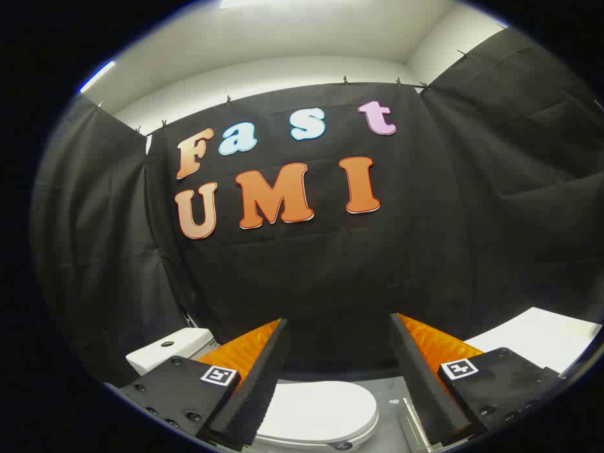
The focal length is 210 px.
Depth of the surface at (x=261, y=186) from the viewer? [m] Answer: 1.100 metres
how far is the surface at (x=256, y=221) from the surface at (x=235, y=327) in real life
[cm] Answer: 76.3 centimetres
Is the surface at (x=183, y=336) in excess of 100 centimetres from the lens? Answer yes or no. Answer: No
